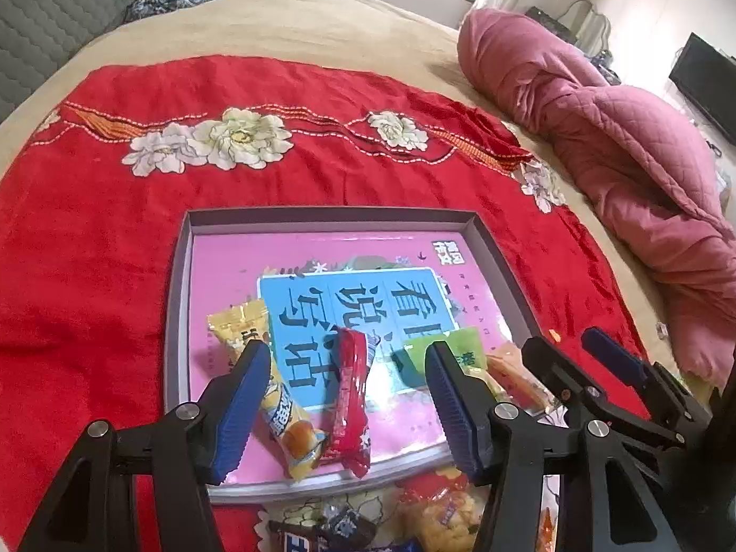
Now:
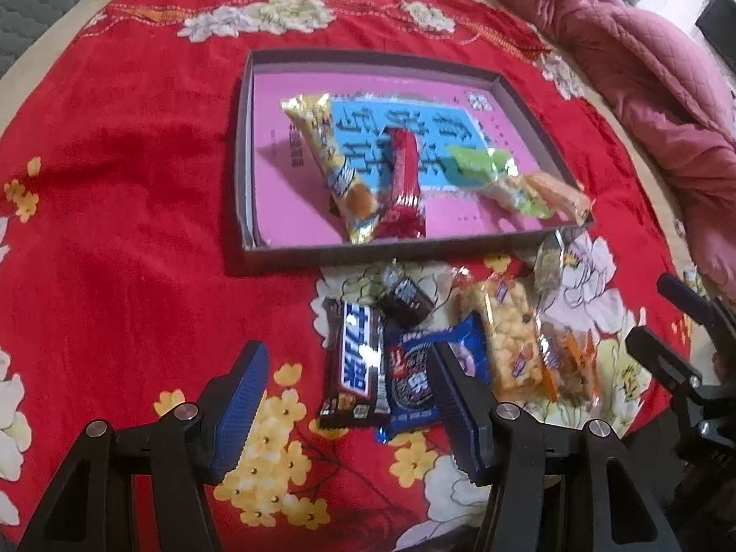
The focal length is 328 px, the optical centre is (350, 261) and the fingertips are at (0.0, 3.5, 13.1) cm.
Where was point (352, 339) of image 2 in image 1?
out of view
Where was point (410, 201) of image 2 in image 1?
[353, 432]
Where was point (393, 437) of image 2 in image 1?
out of view
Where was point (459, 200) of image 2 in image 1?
[415, 404]
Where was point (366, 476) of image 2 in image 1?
out of view
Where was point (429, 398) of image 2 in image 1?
out of view
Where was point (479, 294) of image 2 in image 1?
[422, 520]
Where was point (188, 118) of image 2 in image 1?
[118, 305]
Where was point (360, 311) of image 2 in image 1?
[300, 544]
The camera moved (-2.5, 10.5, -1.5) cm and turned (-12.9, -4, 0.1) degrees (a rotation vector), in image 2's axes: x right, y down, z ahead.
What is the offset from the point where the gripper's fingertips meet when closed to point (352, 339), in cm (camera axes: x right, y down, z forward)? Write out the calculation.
In image 1: out of view, so can't triangulate
Estimated depth ≈ 18.0 cm
Right of the camera = (x - centre x) · depth / focal length = (352 - 350) · 18.0 / 328 = 0.1 cm
Down from the camera = (y - centre y) · depth / focal length = (339 - 261) · 18.0 / 328 = 4.3 cm
From the fingertips = (right, down, depth) - fingertips = (0.1, 4.3, 18.0) - (0.0, 3.5, 13.1) = (0.1, 0.8, 4.9) cm
Between the fingers? no
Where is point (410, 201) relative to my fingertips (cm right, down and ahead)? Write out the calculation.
In image 1: (353, 432)
Lens distortion: too large to triangulate
Estimated depth ≈ 21.2 cm
Right of the camera = (x - centre x) · depth / focal length = (410 - 350) · 21.2 / 328 = 3.9 cm
Down from the camera = (y - centre y) · depth / focal length = (201 - 261) · 21.2 / 328 = -3.9 cm
From the fingertips = (right, down, depth) - fingertips = (3.9, -3.9, 21.2) - (0.0, 3.5, 13.1) = (3.9, -7.4, 8.1) cm
Between the fingers? no
